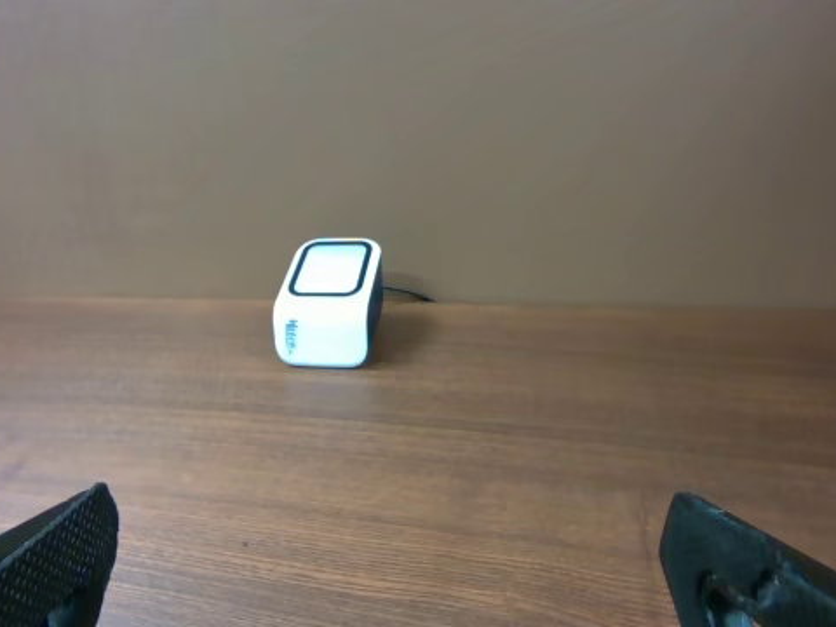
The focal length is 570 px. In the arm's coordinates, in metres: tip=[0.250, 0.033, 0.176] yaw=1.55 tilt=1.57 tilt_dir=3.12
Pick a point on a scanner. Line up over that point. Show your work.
Scanner: at (330, 305)
Spot straight below the gripper: below the image
Offset right in the image ≈ -0.064 m
Offset up in the image ≈ 0.396 m
Image right, in the arm's axes = (cos(yaw), sin(yaw)) = (cos(1.55), sin(1.55)) = (0.021, 1.000)
Image up, in the arm's axes = (-sin(yaw), cos(yaw)) = (-1.000, 0.021)
Move = offset right * image right + offset up * image up = -0.064 * (0.021, 1.000) + 0.396 * (-1.000, 0.021) = (-0.397, -0.056) m
Target = tip + move = (0.250, 0.033) + (-0.397, -0.056) = (-0.147, -0.023) m
Length of the move = sqrt((-0.397)^2 + (-0.056)^2) = 0.401 m
Lined up already (within 0.02 m)? 0.401 >= 0.02, so no
